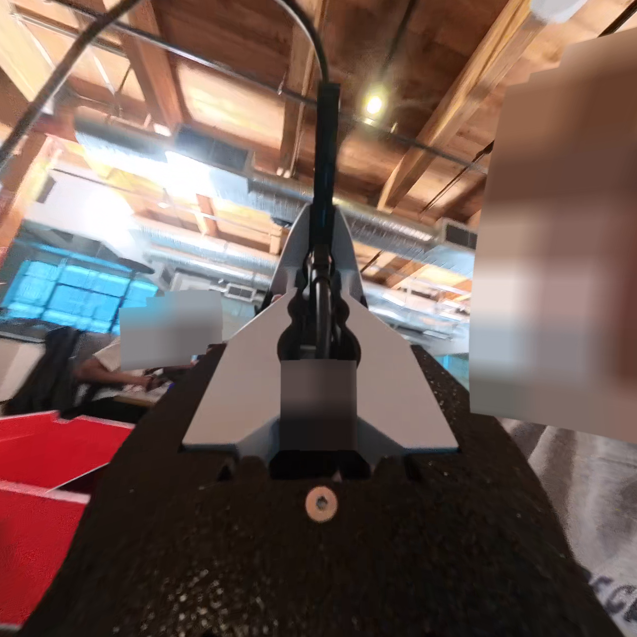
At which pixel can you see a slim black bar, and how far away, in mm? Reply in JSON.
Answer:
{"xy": [325, 155], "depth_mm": 128}

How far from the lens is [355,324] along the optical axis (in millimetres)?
106

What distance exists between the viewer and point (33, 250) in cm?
423.4

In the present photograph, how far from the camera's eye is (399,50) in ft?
6.55

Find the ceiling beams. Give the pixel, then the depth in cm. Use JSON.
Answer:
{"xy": [466, 92], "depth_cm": 192.6}

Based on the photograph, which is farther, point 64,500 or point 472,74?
point 472,74

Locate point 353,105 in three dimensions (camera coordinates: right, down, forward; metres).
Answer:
(0.319, -1.945, 2.439)

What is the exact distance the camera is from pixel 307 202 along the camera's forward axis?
2.65 meters

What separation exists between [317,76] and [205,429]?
3.12 meters

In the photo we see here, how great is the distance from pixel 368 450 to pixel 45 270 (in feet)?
20.66

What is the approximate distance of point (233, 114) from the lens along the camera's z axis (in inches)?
109.63

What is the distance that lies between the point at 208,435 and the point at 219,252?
516.4 centimetres

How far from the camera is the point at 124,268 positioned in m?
4.96

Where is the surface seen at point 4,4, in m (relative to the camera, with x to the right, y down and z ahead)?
(-2.538, -2.538, 2.158)

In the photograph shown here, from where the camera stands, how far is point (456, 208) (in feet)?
11.11

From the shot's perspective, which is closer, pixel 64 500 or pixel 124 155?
pixel 64 500

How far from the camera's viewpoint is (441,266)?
3.23 m

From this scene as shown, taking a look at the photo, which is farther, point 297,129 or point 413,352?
point 297,129

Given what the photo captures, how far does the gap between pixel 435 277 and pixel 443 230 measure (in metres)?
2.26
